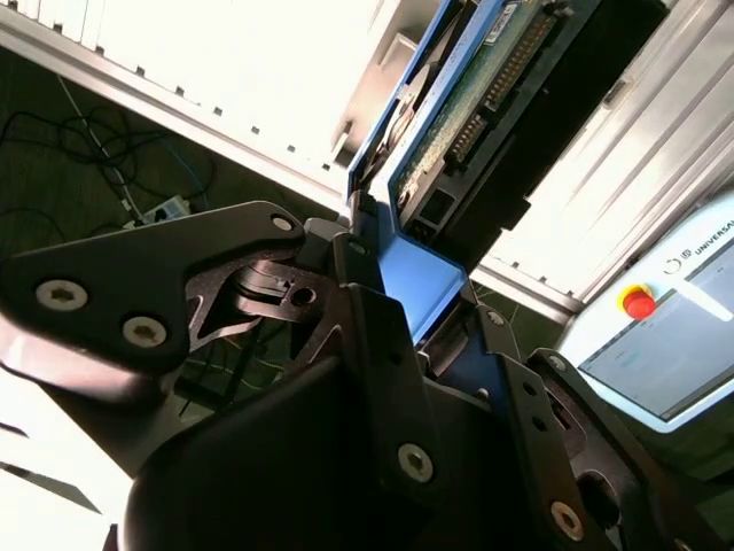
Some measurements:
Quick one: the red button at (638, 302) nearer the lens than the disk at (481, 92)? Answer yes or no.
No

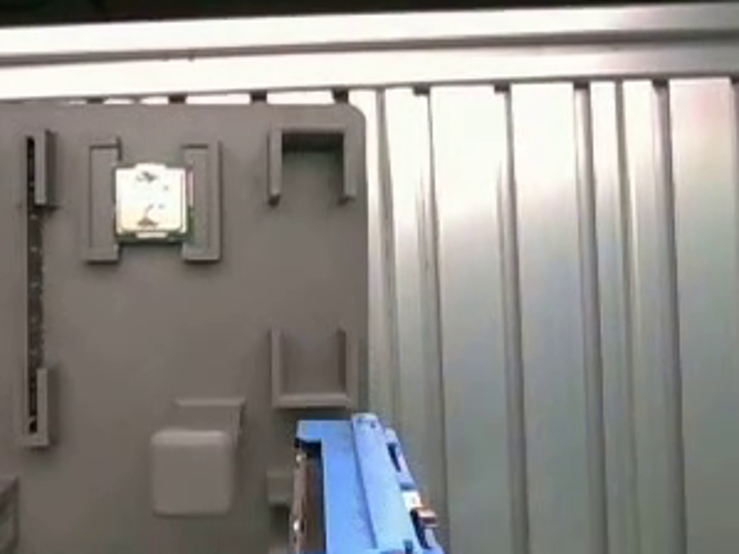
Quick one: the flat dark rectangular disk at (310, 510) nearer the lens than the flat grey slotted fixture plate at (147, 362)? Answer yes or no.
Yes

